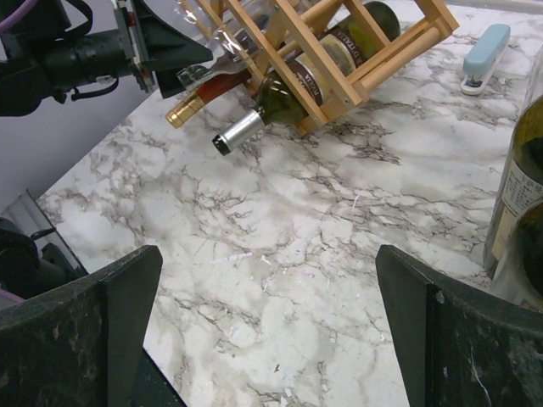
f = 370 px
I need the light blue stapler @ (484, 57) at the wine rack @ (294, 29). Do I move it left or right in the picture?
Left.
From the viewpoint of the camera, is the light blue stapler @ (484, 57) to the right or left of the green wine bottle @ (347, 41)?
Right.
